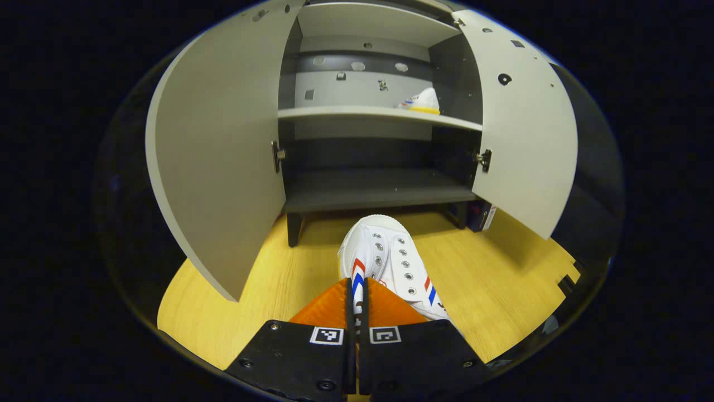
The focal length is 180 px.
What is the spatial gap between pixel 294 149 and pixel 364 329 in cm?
51.3

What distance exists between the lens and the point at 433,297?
11.5 cm

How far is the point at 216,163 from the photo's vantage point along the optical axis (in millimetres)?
109

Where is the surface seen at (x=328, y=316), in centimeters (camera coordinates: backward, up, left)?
(-7.9, -7.2, 1.5)

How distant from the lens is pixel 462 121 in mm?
288

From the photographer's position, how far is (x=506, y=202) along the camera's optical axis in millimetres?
285

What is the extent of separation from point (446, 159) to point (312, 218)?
46.5 cm

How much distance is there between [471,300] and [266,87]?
50.9 cm

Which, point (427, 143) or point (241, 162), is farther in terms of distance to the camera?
point (427, 143)

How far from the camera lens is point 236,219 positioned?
144 mm

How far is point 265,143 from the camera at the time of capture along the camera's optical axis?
0.686 feet

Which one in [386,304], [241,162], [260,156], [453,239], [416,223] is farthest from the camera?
[416,223]

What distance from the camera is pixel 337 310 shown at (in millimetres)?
88

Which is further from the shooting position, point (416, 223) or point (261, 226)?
point (416, 223)

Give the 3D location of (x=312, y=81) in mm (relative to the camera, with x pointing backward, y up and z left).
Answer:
(-406, 416, 133)

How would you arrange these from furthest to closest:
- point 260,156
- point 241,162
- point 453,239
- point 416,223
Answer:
point 416,223
point 453,239
point 260,156
point 241,162

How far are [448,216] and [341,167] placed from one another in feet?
1.248

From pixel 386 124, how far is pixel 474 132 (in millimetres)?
264

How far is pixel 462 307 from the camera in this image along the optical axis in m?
0.214

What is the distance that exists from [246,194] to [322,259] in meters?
0.242

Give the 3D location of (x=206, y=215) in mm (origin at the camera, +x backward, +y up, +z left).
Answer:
(-98, -11, 112)

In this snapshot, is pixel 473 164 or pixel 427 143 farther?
pixel 427 143

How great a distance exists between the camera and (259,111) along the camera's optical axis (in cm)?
17.5
